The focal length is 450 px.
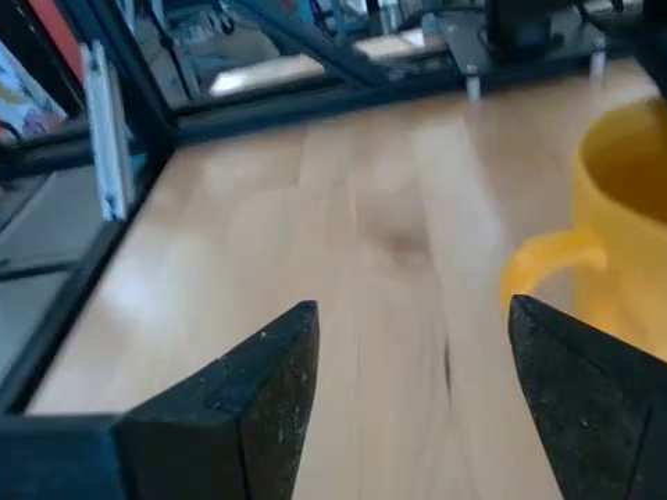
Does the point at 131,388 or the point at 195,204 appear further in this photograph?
the point at 195,204

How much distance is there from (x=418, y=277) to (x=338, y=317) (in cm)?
5.0

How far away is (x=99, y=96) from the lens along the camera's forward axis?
401mm

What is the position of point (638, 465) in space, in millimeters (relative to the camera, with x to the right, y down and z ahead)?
(42, 30, 59)

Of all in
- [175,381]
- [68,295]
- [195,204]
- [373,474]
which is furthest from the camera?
[195,204]

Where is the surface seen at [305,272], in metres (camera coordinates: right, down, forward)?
(-0.017, 0.014, 0.279)

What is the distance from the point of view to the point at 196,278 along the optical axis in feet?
0.995

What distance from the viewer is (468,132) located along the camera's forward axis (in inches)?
13.76

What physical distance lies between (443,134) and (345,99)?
11.0 centimetres

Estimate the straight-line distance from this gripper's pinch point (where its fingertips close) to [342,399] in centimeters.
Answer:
11.4

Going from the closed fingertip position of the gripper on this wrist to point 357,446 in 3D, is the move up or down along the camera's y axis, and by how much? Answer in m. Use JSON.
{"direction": "down", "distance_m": 0.064}

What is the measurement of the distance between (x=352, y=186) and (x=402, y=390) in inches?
6.77

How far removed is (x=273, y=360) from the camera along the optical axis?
75 mm

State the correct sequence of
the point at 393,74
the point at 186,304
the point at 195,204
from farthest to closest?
the point at 393,74
the point at 195,204
the point at 186,304

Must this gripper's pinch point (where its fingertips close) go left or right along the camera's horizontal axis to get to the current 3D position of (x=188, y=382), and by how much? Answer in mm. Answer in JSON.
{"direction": "left", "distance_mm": 41}

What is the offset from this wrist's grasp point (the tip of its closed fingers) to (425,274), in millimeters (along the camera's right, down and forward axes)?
(33, -5, 144)

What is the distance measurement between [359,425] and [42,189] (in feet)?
1.374

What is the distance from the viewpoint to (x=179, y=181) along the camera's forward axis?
41.0cm

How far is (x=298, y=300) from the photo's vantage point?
0.864 ft

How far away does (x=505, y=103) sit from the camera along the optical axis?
14.50 inches

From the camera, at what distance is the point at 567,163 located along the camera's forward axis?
0.957ft

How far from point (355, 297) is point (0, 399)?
7.97 inches

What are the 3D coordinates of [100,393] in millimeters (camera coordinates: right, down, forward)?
(-124, 77, 251)

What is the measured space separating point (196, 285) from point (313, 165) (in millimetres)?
136

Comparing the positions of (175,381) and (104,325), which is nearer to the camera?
(175,381)

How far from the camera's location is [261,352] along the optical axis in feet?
0.258

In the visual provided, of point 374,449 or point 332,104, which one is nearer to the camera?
point 374,449
